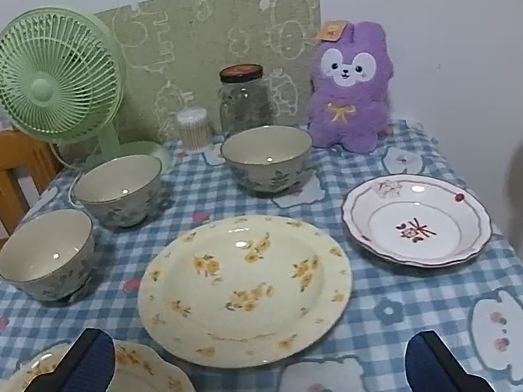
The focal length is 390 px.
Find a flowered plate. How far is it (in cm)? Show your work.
Pixel: (246, 291)
Edges: (139, 307), (351, 276)
Span in pixels = √((351 − 139)² + (307 − 276)²) = 214 px
Physical span ≈ 20.1 cm
Distance from the camera = focal length × physical span / span in pixels = 390 × 20.1 / 214 = 36.6 cm
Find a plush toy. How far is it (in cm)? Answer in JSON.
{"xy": [352, 70], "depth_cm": 57.3}
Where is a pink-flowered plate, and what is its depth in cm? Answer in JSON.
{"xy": [409, 219], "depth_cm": 45.6}
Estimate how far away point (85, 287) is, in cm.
43.6
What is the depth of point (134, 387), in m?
0.302
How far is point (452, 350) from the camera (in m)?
0.308
